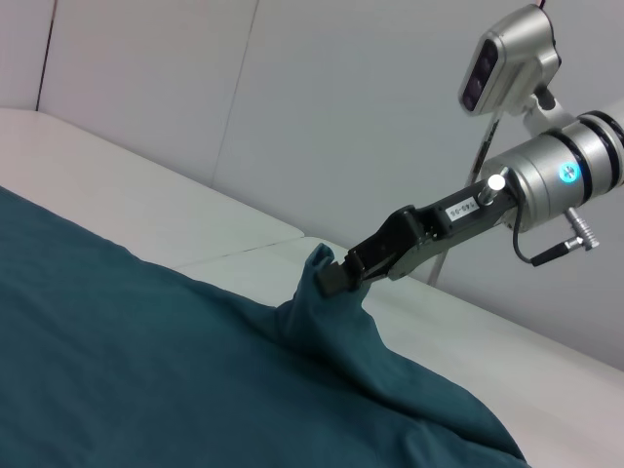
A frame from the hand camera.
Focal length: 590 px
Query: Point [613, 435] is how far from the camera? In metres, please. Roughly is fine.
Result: 0.54
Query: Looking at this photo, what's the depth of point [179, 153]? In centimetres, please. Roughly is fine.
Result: 98
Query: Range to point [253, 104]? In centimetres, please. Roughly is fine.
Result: 91
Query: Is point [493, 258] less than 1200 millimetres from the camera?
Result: Yes.
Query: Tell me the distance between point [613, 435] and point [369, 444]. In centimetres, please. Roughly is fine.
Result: 28
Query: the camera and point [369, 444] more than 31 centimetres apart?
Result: Yes.
